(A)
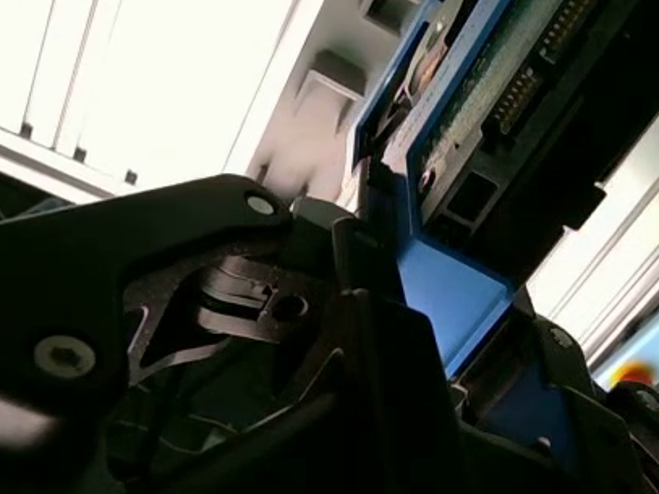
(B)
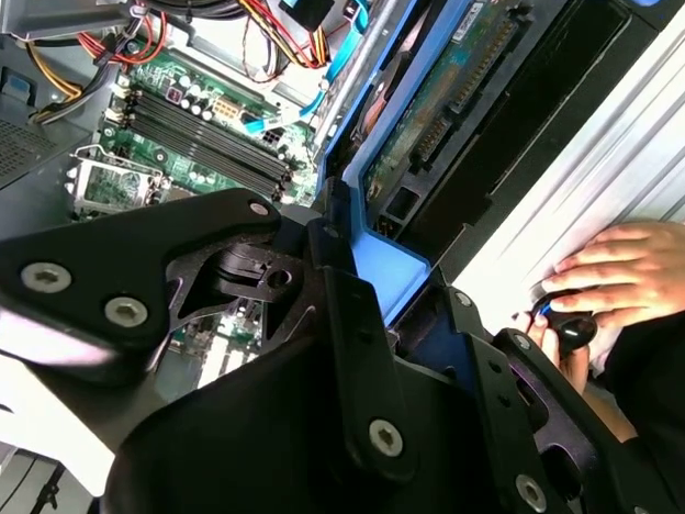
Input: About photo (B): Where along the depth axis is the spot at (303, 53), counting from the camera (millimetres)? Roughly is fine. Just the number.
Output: 287
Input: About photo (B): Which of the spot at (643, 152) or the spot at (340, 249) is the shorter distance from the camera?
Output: spot at (340, 249)
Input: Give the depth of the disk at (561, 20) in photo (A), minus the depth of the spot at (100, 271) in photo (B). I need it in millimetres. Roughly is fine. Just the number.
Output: 44
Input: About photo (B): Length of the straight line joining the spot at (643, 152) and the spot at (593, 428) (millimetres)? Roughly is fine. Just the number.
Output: 386
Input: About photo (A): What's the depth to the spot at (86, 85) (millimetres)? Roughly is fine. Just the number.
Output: 473
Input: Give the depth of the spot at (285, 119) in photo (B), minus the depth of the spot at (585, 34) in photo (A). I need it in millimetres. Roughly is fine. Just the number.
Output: 191
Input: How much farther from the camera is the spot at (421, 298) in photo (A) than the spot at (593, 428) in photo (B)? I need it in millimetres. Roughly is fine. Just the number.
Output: 29
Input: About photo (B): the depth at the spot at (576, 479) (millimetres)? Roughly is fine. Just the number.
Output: 93
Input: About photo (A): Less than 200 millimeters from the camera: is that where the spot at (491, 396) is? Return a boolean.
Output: true
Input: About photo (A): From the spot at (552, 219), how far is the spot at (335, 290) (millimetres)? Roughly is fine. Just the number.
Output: 47
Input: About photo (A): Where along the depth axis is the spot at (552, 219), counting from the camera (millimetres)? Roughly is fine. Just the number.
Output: 122
